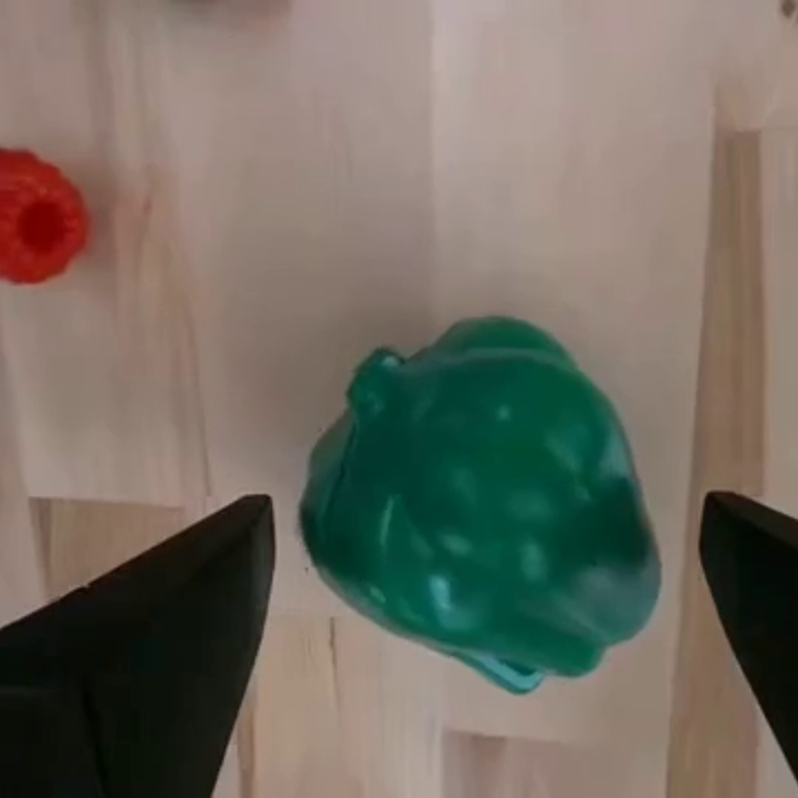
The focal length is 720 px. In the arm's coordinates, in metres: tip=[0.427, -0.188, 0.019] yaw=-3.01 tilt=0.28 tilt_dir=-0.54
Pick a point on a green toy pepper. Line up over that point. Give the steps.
Green toy pepper: pixel (482, 522)
Where the gripper would land: (497, 521)
Error right in the picture ≈ 0.000 m
Error up in the picture ≈ 0.007 m
Picture right, in the arm's axes = (cos(yaw), sin(yaw)) = (cos(-3.01), sin(-3.01)) = (-0.991, -0.131)
Picture up, in the arm's axes = (-sin(yaw), cos(yaw)) = (0.131, -0.991)
Move = error right × picture right + error up × picture up = 0.000 × (-0.991, -0.131) + 0.007 × (0.131, -0.991) = (0.001, -0.007) m
New position = tip + move = (0.427, -0.188) + (0.001, -0.007) = (0.428, -0.195) m
Distance to move = √(0.001² + (-0.007)²) = 0.007 m
Already lined up (within 0.02 m)? 0.007 < 0.02, so yes
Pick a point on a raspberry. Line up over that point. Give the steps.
Raspberry: pixel (12, 216)
Where the gripper would land: (497, 521)
Error right in the picture ≈ -0.082 m
Error up in the picture ≈ 0.046 m
Picture right, in the arm's axes = (cos(yaw), sin(yaw)) = (cos(-3.01), sin(-3.01)) = (-0.991, -0.131)
Picture up, in the arm's axes = (-sin(yaw), cos(yaw)) = (0.131, -0.991)
Move = error right × picture right + error up × picture up = -0.082 × (-0.991, -0.131) + 0.046 × (0.131, -0.991) = (0.087, -0.035) m
New position = tip + move = (0.427, -0.188) + (0.087, -0.035) = (0.514, -0.223) m
Distance to move = √(0.087² + (-0.035)²) = 0.094 m
Already lined up (within 0.02 m)? 0.094 ≥ 0.02, so no
